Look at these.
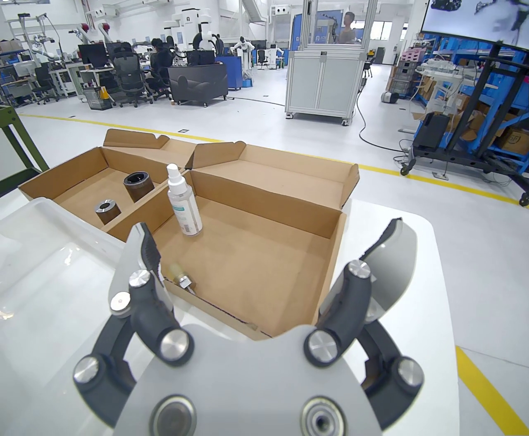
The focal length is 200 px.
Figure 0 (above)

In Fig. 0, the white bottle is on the left.
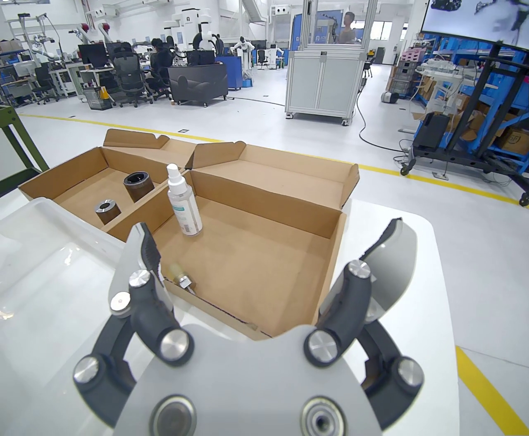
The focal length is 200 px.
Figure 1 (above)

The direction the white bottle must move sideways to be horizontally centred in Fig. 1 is right.
